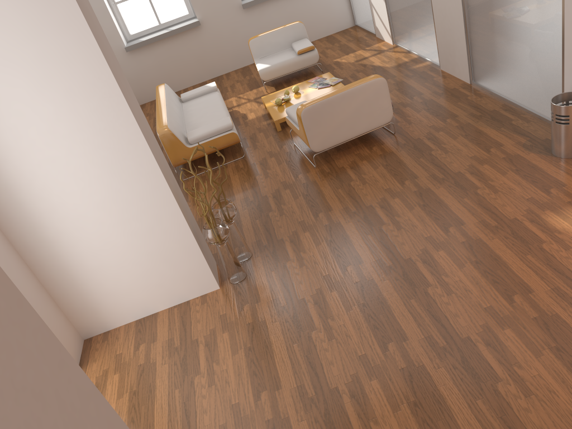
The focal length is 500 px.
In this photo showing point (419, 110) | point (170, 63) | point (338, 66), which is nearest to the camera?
point (419, 110)

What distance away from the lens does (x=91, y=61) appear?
288 cm

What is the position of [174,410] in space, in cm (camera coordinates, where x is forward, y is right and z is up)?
(301, -68, -119)

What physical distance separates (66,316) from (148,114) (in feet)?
17.2

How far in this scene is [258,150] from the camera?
576 centimetres

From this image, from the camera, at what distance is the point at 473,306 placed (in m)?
2.98

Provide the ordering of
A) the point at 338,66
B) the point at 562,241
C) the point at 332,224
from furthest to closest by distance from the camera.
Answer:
the point at 338,66, the point at 332,224, the point at 562,241

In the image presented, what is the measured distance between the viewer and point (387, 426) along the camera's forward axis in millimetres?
2518

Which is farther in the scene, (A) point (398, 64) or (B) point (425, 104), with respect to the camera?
(A) point (398, 64)

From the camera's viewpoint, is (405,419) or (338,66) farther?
(338,66)

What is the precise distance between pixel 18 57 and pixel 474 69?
4.43m

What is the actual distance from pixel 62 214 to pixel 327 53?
5.88 m

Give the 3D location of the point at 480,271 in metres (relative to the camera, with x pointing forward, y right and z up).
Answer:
(3.19, 1.25, -0.37)

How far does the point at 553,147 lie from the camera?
394 cm

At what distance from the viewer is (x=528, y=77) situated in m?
4.45

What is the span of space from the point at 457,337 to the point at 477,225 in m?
1.03

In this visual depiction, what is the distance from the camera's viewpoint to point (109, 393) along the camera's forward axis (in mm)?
3286

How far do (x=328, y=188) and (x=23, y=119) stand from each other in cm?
258

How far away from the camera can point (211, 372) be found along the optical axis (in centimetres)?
317

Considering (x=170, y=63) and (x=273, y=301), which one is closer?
(x=273, y=301)

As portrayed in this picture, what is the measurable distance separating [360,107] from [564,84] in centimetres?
172

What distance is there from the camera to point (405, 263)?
136 inches

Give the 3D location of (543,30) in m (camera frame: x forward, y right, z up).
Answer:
(4.02, 2.09, 1.49)
